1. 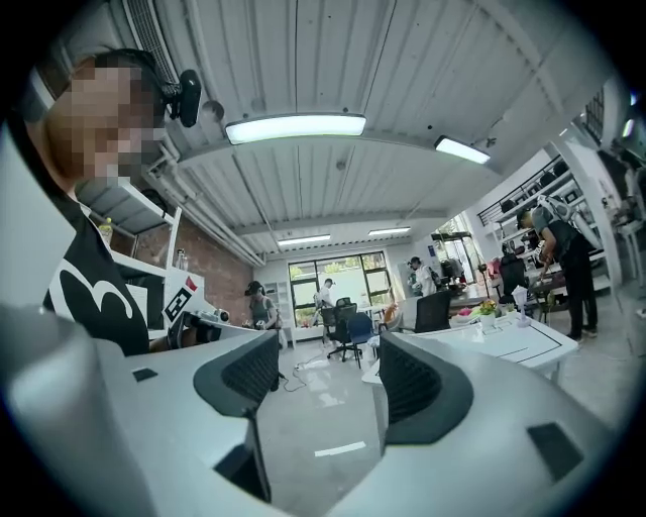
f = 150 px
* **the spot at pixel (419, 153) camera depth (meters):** 1.8
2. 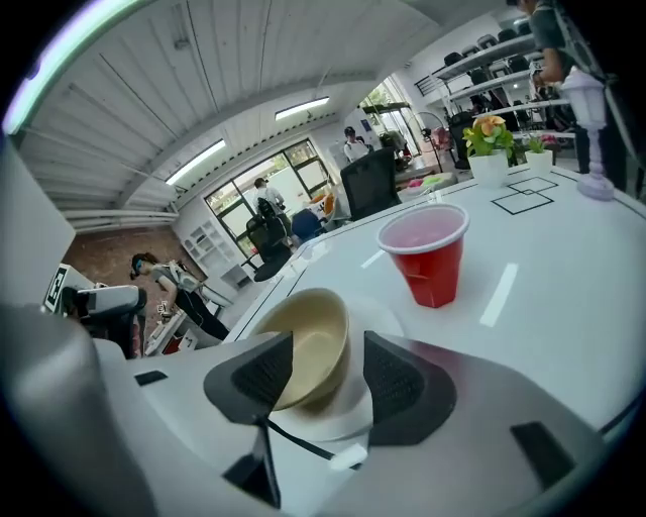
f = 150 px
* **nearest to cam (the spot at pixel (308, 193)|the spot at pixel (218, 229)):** spot at pixel (218, 229)
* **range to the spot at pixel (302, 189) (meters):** 4.1
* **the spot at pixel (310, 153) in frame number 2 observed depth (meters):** 3.9
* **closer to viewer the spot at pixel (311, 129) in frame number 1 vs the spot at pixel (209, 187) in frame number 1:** spot at pixel (311, 129) in frame number 1
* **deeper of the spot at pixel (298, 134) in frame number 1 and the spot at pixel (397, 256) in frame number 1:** spot at pixel (397, 256) in frame number 1
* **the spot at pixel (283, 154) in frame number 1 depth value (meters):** 1.7
